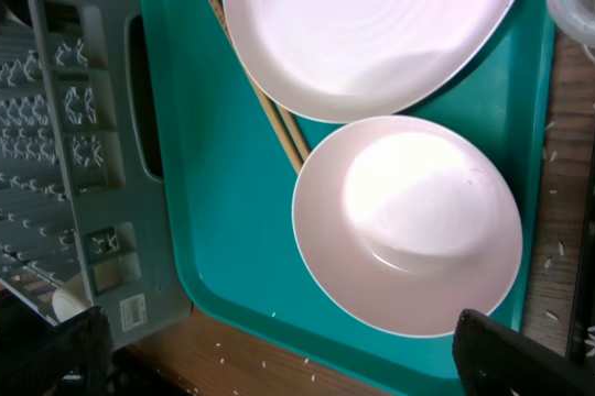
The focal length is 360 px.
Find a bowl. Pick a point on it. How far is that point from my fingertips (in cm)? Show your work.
Where the fingertips would meet: pixel (280, 327), depth ≈ 9.5 cm
Bowl: pixel (406, 213), depth ≈ 22.3 cm
Ahead = object depth - fingertip depth = 22.3 - 9.5 = 12.8 cm
Right of the fingertips ≈ 7.8 cm
Down from the fingertips ≈ -2.4 cm
Straight-line distance = sqrt(ahead^2 + right^2 + down^2) = sqrt(12.8^2 + 7.8^2 + (-2.4)^2) = 15.2 cm
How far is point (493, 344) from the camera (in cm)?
7.7
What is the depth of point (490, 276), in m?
0.186
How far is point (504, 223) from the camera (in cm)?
18.2
